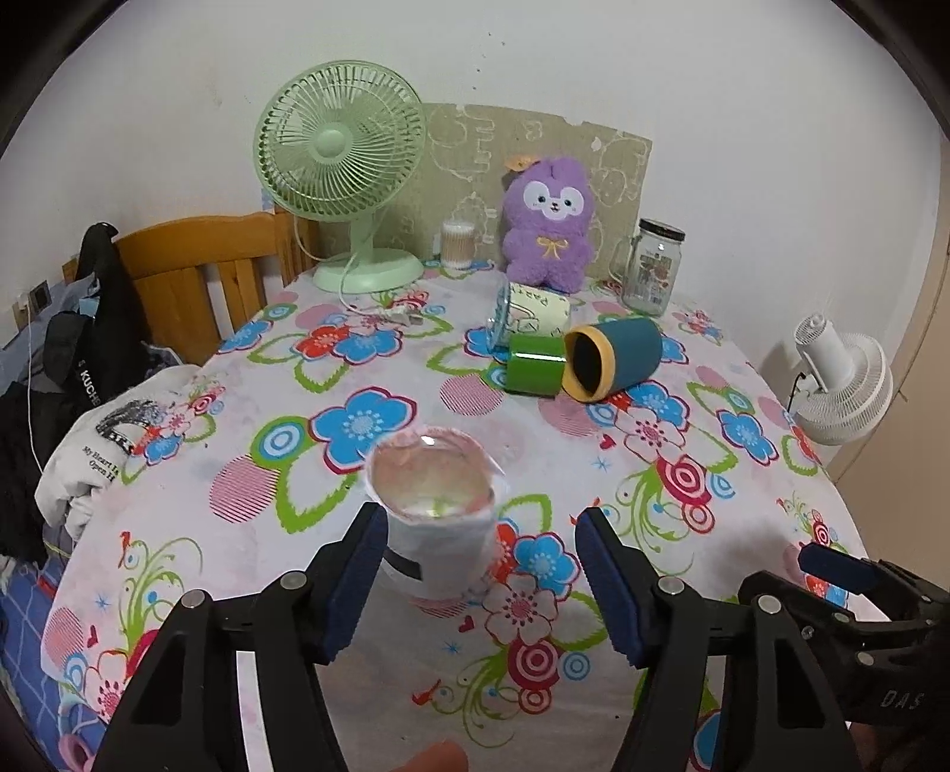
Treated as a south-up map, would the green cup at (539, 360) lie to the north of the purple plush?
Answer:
yes
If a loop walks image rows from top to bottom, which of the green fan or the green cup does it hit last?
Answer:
the green cup
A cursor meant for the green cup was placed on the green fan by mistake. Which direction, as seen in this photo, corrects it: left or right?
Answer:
right
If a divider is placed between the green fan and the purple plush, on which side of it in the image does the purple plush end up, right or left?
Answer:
right
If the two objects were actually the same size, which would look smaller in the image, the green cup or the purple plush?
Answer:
the purple plush
